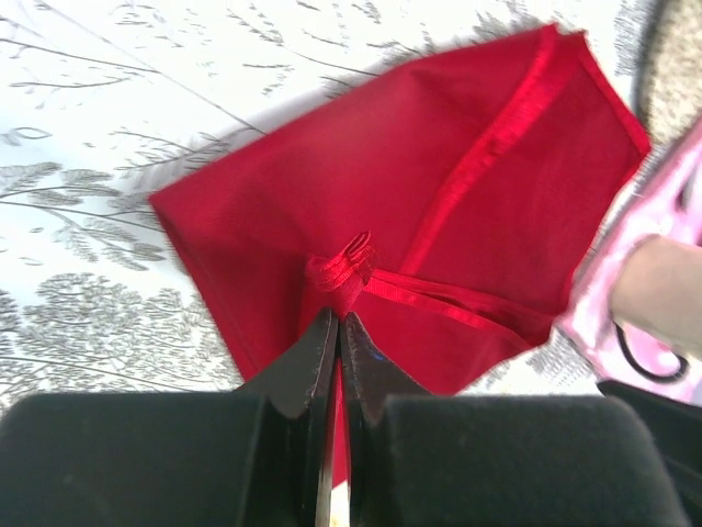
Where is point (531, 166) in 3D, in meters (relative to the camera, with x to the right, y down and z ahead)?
(0.115, -0.061, 0.260)

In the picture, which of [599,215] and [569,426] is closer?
[569,426]

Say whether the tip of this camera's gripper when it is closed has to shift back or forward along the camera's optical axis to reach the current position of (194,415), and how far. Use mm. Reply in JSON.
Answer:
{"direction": "back", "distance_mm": 118}

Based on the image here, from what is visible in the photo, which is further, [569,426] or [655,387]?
[655,387]

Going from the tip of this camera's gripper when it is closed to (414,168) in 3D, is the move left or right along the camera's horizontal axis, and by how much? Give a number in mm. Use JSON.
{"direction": "right", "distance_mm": 37}

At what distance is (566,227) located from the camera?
30.7 centimetres

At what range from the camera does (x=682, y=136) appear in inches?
13.44

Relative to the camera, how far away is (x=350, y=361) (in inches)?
3.73

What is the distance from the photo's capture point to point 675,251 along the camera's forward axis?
1.172ft

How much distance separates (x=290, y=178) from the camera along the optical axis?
0.581 ft

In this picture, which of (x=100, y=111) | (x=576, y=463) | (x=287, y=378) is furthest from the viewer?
(x=100, y=111)

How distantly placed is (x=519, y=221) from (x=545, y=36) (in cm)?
11.0

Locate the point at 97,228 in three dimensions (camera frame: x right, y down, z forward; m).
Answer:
(-0.090, -0.014, 0.157)

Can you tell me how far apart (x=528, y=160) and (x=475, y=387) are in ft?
0.578

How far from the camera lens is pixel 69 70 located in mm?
135

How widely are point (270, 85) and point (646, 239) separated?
0.359m

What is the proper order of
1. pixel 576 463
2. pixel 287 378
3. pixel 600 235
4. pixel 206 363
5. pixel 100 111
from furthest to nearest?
pixel 600 235 → pixel 206 363 → pixel 100 111 → pixel 287 378 → pixel 576 463

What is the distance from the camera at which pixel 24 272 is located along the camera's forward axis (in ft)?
0.495

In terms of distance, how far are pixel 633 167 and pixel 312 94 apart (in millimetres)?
262

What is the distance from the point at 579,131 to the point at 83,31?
0.269m

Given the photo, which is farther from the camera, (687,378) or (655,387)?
(655,387)

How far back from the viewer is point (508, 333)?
0.307 m

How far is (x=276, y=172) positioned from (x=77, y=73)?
0.241 feet

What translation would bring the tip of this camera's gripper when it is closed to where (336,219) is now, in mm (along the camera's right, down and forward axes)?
(-2, -40, 51)

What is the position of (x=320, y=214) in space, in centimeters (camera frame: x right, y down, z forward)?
(-1.0, -2.4, 19.4)

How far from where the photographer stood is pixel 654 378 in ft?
1.157

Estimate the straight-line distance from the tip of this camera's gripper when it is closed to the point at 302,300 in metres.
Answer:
0.061
